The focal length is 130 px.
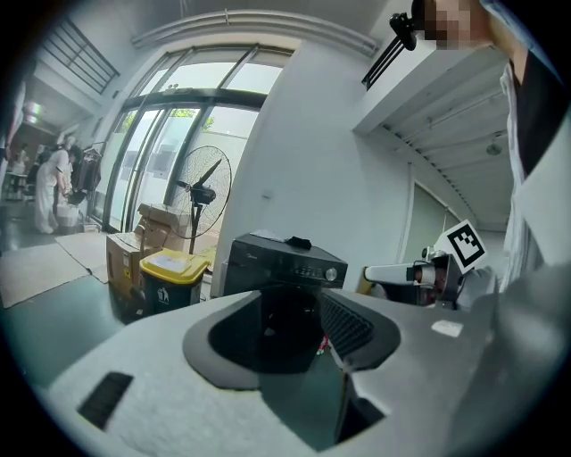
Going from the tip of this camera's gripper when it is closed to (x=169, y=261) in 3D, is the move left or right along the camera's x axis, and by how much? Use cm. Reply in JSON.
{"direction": "left", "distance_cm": 78.7}

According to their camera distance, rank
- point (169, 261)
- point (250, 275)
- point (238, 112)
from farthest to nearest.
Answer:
point (238, 112)
point (169, 261)
point (250, 275)

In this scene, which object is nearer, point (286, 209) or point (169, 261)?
point (169, 261)

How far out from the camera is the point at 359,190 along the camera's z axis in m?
1.499

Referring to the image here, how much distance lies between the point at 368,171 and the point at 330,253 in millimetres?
1136

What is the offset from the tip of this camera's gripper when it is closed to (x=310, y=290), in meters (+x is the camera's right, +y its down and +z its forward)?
(0.097, 0.264, 0.509)

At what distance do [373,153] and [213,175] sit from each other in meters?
1.912

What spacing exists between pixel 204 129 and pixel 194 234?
1.638 metres

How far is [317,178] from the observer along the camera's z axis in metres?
1.423

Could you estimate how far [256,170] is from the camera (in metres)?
1.340

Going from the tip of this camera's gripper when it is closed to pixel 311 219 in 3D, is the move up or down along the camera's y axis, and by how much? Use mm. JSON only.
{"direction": "up", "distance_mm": 128}

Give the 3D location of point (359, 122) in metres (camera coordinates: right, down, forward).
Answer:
(0.864, -1.271, 1.299)

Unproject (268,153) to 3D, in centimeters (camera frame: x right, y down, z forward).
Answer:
(-23.3, -78.4, 135.0)

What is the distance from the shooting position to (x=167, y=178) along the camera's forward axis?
147.4 centimetres

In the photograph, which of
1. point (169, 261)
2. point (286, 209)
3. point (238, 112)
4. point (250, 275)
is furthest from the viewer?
point (238, 112)

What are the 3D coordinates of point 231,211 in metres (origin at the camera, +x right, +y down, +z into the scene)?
(-0.596, -0.154, 1.314)

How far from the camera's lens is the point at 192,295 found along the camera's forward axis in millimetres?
695

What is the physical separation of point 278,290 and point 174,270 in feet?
2.076

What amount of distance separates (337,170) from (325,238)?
81.1cm

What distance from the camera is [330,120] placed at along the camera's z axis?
4.667 ft

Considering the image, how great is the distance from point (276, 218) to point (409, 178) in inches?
85.66

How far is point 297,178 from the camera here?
1.397 metres

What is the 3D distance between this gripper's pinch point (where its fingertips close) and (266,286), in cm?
54.0

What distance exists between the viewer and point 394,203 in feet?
5.233

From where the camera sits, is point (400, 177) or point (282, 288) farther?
point (400, 177)

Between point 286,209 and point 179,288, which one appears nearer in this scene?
point 179,288

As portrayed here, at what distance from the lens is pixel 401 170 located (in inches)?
63.48
